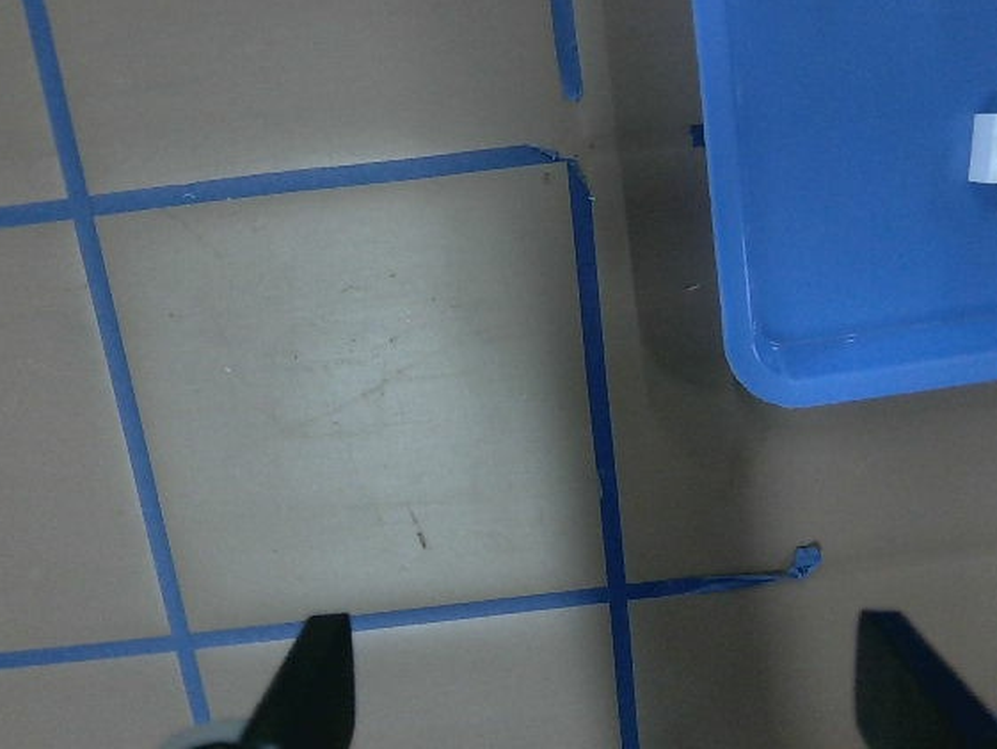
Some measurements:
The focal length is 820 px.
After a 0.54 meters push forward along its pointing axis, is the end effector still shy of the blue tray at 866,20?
Nope.
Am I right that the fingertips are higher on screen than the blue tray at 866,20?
Nope.
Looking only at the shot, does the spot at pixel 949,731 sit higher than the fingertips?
Nope.
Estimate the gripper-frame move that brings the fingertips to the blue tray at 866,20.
Right by 0.136 meters, up by 0.174 meters, forward by 0.249 meters.
